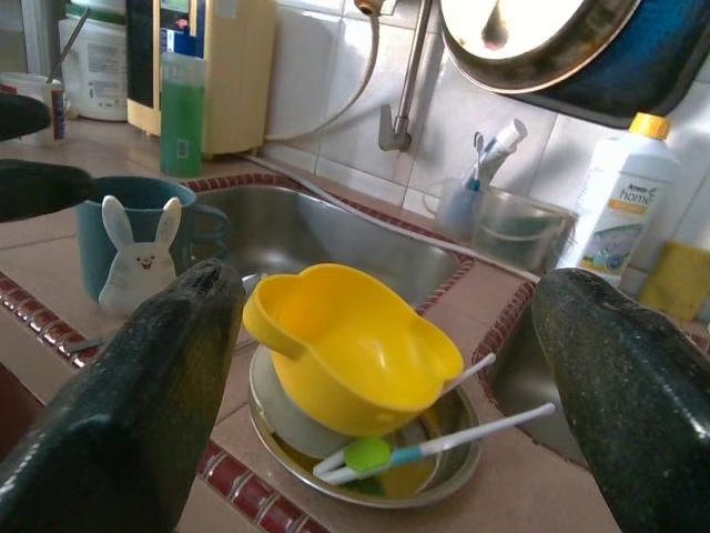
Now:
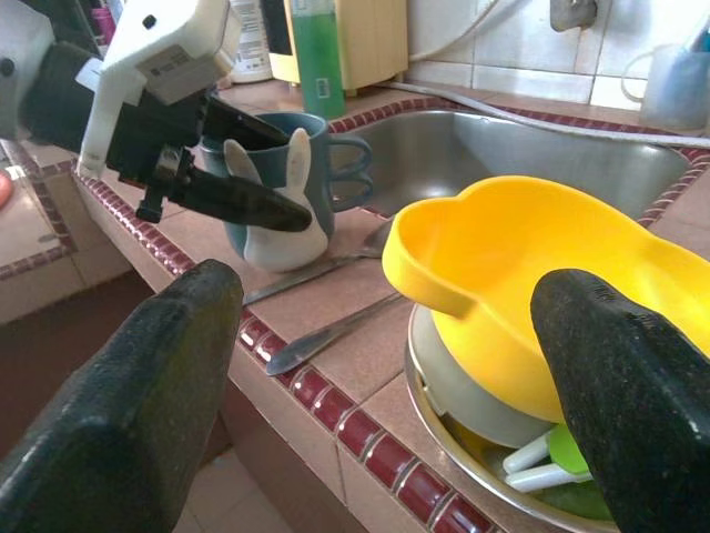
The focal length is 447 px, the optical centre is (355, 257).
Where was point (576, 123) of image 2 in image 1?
[391, 221]
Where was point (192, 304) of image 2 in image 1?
on the gripper
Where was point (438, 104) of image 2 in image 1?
[286, 183]
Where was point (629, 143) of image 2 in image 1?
[425, 243]
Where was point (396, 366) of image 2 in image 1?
[237, 403]
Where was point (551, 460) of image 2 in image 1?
[346, 464]
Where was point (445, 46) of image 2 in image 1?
[297, 135]
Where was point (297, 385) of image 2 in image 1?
hidden
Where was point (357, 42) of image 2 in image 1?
[220, 115]
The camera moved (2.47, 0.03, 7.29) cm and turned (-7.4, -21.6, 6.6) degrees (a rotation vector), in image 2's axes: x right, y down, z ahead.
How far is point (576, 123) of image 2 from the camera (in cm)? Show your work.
In image 1: (391, 221)
Lens distortion: small
Without the rotation = (391, 221) rotated by (7.4, 21.6, -6.6) degrees = (569, 139)
Parallax in y = 139 - 123 = 16 px
Pixels from centre = 139 - 257 = -118 px
Depth = (focal length * move down - pixels from centre * move ahead) / parallax = (447 * 0.03 - (-118) * 7.29) / 16 = (13.41 - (-860.22)) / 16 = 873.63 / 16 = 54.6 cm
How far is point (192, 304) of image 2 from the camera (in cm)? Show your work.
In image 1: it moves with the camera, so can't triangulate
Estimated depth ~ 7.6 cm
